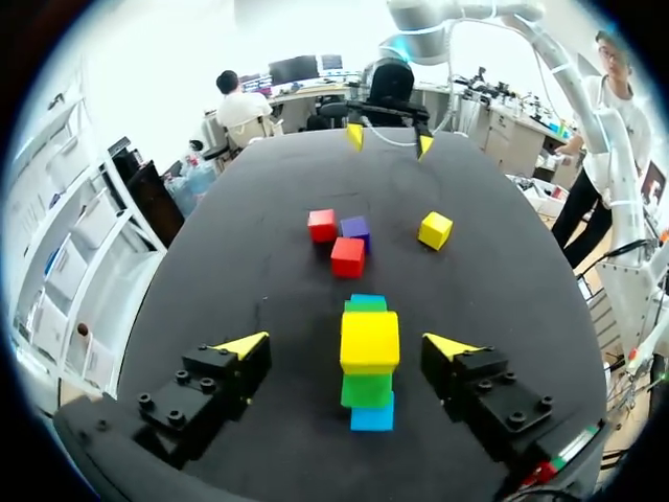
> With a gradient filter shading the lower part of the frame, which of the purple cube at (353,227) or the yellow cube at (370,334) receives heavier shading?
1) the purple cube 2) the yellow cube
2
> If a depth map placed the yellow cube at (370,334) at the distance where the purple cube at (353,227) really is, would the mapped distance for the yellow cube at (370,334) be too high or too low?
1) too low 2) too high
2
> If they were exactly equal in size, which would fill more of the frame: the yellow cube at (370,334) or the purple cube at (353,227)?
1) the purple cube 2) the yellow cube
2
